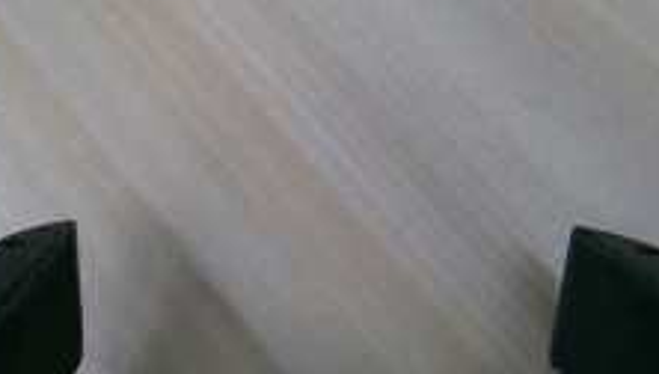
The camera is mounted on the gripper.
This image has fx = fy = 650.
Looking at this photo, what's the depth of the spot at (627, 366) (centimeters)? 8.0 cm
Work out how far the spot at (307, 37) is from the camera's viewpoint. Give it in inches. 4.8 in
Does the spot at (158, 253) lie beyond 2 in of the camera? yes
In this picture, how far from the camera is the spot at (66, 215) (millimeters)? 115 mm
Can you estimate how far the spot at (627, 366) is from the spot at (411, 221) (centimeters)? 4.3 cm
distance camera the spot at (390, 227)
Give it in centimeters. 11.4 cm
